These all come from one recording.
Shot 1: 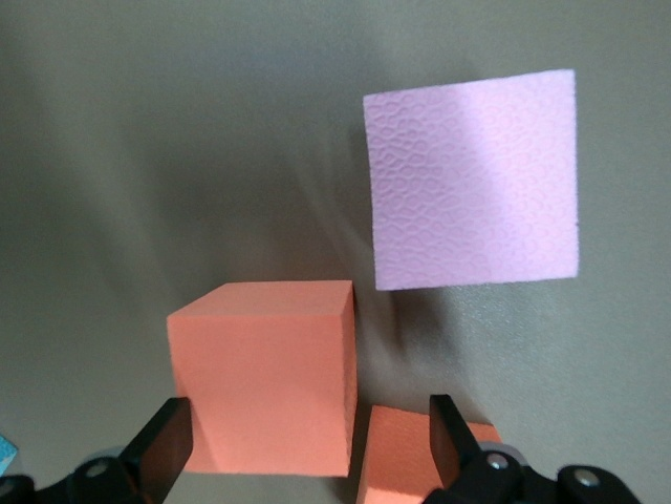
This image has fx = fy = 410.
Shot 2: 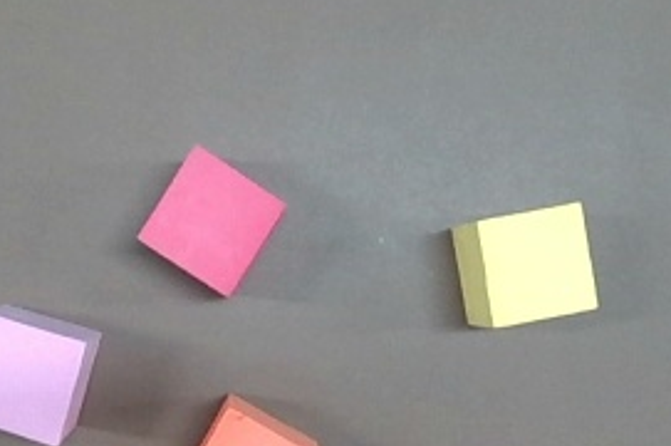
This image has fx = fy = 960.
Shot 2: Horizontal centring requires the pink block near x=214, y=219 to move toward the right.
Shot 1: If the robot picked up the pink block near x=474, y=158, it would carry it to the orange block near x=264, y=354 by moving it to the left in the frame.
